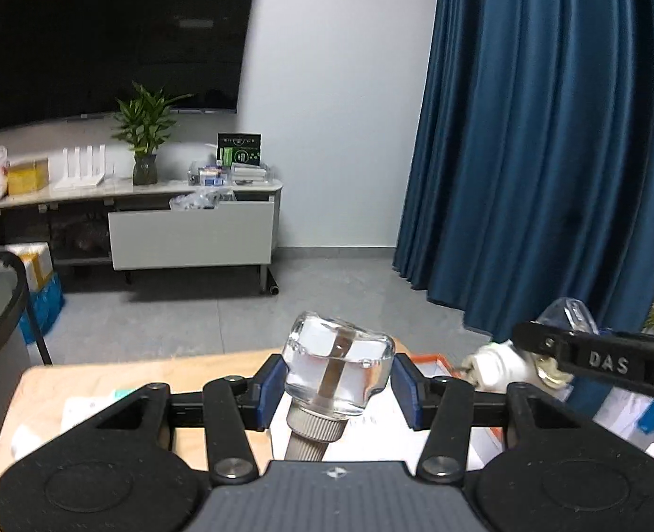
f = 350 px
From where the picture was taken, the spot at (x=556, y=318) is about 17.7 centimetres away.
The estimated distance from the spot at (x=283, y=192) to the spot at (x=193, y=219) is 63.3 centimetres.
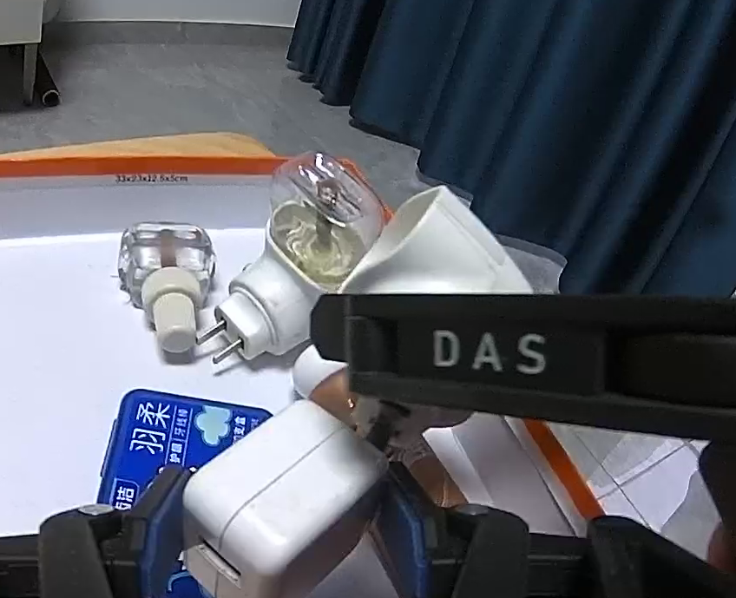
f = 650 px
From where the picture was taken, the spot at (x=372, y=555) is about 24.0 centimetres away.
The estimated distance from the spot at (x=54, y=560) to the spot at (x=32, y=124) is 132.0 centimetres.
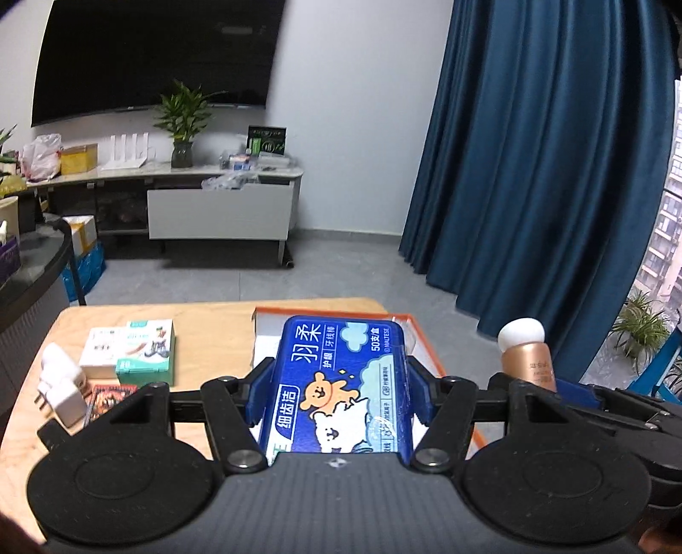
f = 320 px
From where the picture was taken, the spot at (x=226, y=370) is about 38.0 centimetres away.
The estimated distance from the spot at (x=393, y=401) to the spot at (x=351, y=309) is 44.7 centimetres.
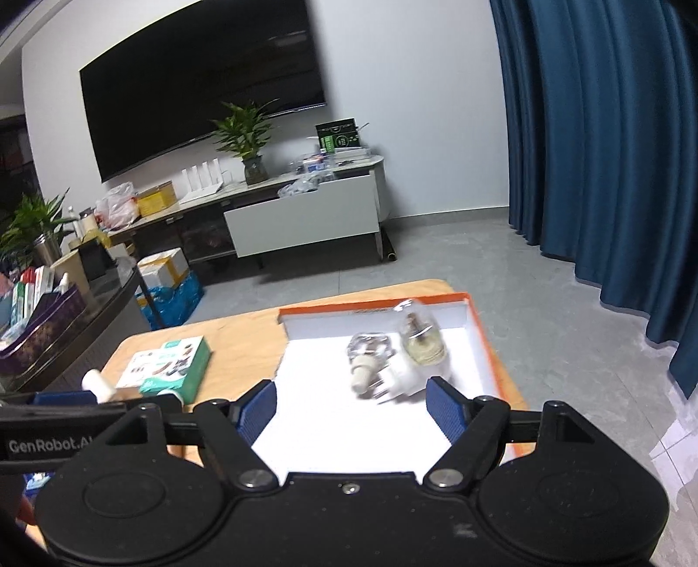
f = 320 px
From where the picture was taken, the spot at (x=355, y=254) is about 157.9 centimetres away.
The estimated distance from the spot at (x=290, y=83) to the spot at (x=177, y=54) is 66.9 centimetres.
